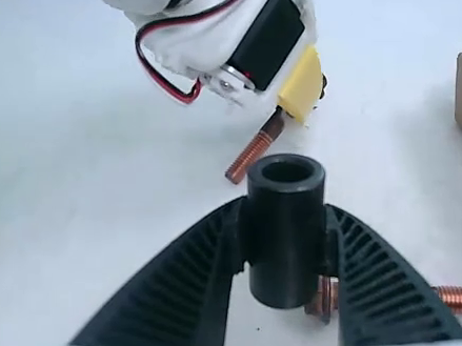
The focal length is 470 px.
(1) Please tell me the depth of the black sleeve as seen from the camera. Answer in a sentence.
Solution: The black sleeve is at a depth of 11.6 cm.
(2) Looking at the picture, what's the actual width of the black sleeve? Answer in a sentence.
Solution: The estimated width of the black sleeve is 1.9 cm.
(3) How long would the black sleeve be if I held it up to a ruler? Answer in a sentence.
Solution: The object referred to as the black sleeve is roughly 4.1 cm long.
